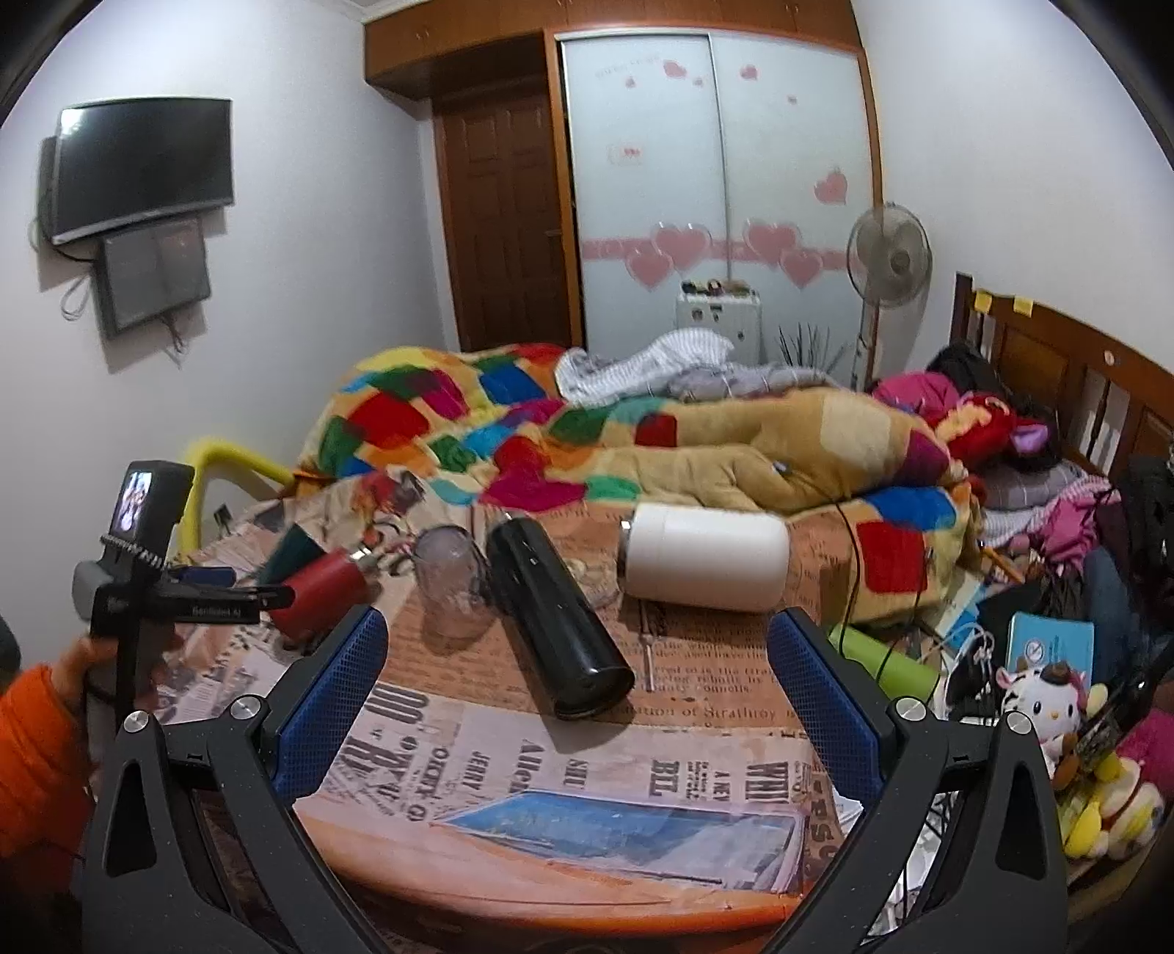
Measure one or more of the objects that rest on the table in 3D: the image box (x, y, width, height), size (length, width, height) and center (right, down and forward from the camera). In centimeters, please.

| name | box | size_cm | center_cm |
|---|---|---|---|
| black bottle | [486, 517, 149, 202] | [18.0, 6.0, 6.2] | [-3.3, 11.6, 35.8] |
| white bottle | [617, 503, 173, 109] | [13.6, 5.2, 8.5] | [9.8, 8.0, 36.9] |

